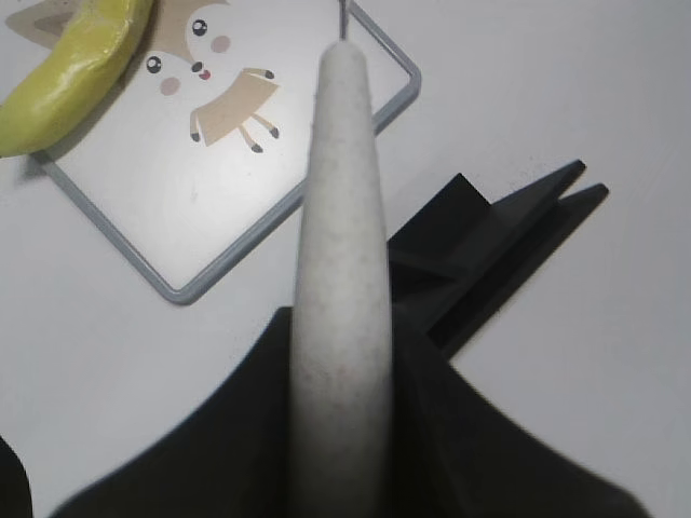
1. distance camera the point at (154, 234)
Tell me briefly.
33.0 centimetres, roughly.
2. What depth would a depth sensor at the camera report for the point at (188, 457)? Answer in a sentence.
It's about 6.7 centimetres away.
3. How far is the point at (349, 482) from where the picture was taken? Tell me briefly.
Roughly 8.8 centimetres.
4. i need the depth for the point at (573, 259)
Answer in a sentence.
That's 35.6 centimetres.
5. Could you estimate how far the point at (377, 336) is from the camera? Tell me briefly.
About 9.6 centimetres.
